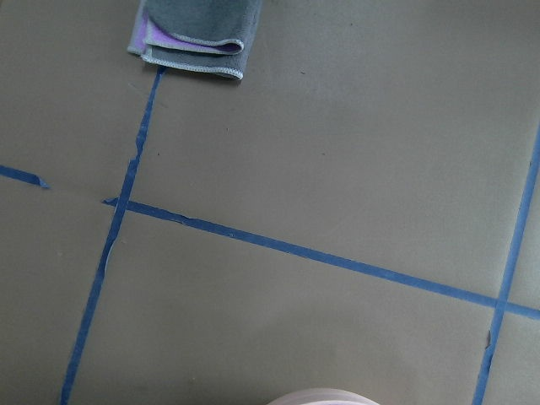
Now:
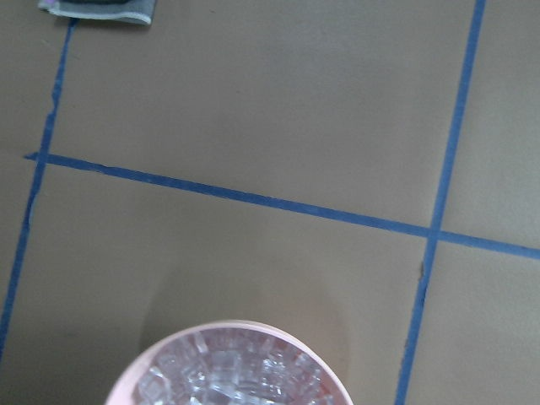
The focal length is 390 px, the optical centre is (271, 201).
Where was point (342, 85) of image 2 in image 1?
[425, 156]
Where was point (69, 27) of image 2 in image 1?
[158, 74]
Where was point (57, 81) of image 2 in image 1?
[142, 127]
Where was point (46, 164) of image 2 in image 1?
[126, 211]
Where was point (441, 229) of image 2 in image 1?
[508, 300]
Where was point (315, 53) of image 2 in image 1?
[401, 123]
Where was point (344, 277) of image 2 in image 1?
[416, 342]
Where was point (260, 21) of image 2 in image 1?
[350, 87]
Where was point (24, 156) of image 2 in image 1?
[103, 201]
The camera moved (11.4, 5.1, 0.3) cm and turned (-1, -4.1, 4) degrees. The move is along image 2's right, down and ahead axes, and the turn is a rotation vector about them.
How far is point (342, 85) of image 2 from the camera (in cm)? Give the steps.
Match in image 1: (425, 156)
Lens distortion: small
Corrected for the turn = (425, 156) rotated by (1, 4.1, -4) degrees = (455, 136)
Shift in x = 455 − 342 = 113 px
Pixels from centre = 455 − 271 = 184 px
Depth = (focal length × move right − pixels from centre × move ahead) ÷ shift = (390 × 11.4 − 184 × 0.3) ÷ 113 = (4446 − 55.2) ÷ 113 = 4390.8 ÷ 113 = 38.9 cm
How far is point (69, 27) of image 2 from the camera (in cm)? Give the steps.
Match in image 1: (158, 74)
Lens distortion: small
Corrected for the turn = (158, 74) rotated by (1, 4.1, -4) degrees = (178, 76)
Shift in x = 178 − 69 = 109 px
Pixels from centre = 178 − 271 = -93 px
Depth = (focal length × move right − pixels from centre × move ahead) ÷ shift = (390 × 11.4 − (-93) × 0.3) ÷ 109 = (4446 − (-27.9)) ÷ 109 = 4473.9 ÷ 109 = 41.0 cm
